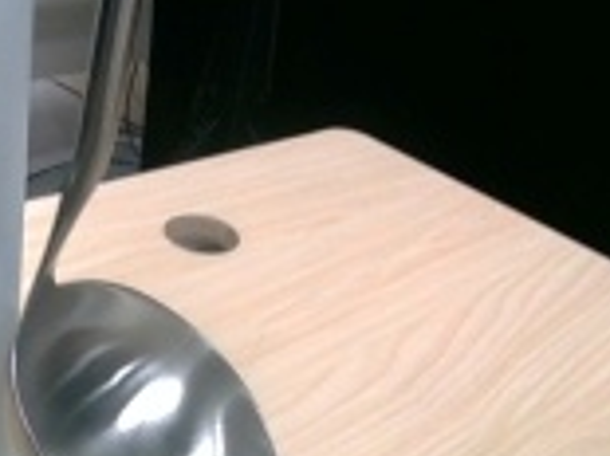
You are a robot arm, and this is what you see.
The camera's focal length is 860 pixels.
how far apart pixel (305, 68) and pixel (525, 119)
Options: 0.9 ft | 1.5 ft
1.5 ft
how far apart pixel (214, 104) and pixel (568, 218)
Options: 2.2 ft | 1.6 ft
2.2 ft
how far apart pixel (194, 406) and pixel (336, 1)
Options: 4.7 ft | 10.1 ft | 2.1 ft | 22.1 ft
4.7 ft
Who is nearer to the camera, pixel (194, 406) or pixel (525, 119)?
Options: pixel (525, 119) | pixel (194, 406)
pixel (194, 406)
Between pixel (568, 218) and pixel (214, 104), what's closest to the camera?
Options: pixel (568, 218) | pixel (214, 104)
pixel (568, 218)
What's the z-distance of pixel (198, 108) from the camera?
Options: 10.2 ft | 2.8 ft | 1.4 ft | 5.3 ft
5.3 ft
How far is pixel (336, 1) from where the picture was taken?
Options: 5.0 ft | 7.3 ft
5.0 ft
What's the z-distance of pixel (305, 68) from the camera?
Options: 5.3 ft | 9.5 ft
5.3 ft
